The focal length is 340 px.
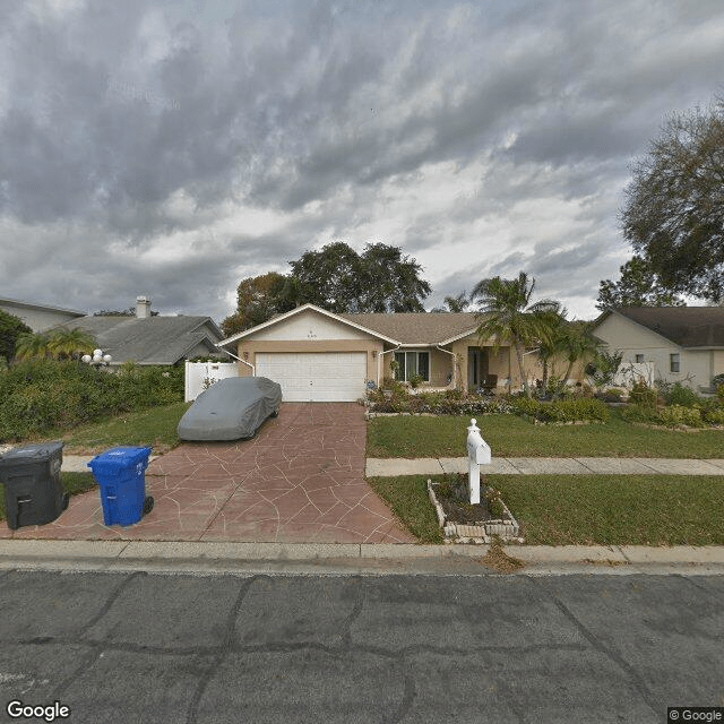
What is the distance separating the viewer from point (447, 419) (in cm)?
1127

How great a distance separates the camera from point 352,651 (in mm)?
2746

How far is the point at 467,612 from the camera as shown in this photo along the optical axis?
10.4 feet

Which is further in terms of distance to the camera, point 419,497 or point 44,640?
point 419,497

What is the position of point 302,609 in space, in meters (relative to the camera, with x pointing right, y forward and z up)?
(-0.56, 3.21, -2.31)

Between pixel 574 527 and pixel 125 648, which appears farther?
pixel 574 527

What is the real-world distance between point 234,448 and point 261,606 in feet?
17.7

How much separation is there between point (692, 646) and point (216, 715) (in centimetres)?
365

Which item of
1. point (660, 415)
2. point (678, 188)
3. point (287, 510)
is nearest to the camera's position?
point (287, 510)

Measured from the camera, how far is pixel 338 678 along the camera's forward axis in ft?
8.23

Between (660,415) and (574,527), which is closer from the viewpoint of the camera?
(574,527)

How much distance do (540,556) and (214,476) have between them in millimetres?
5469

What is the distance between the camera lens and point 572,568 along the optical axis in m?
3.86

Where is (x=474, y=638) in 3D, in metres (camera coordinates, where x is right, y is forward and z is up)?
(0.94, 2.86, -2.30)

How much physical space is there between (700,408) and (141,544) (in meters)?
14.3

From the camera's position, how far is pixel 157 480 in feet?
20.8

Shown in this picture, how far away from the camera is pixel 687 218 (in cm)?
1505

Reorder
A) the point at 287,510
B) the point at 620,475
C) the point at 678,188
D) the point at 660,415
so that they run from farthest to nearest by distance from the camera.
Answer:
the point at 678,188, the point at 660,415, the point at 620,475, the point at 287,510

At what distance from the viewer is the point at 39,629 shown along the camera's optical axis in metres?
3.00

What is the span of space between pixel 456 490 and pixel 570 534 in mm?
1520

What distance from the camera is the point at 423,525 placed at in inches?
183

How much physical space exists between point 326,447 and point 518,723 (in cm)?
651

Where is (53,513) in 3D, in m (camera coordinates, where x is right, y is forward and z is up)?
(-4.36, 4.87, -2.14)
